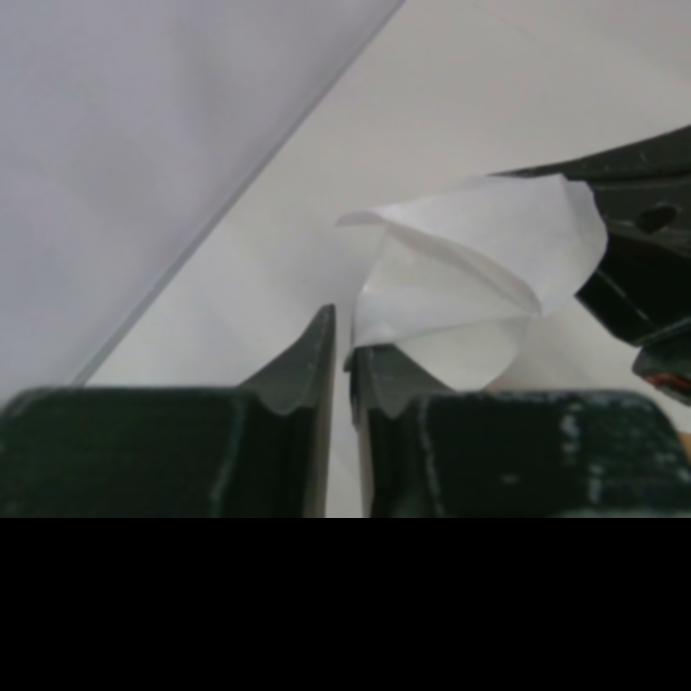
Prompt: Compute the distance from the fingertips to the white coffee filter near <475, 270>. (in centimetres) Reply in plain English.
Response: Around 4.9cm to the white coffee filter near <475, 270>.

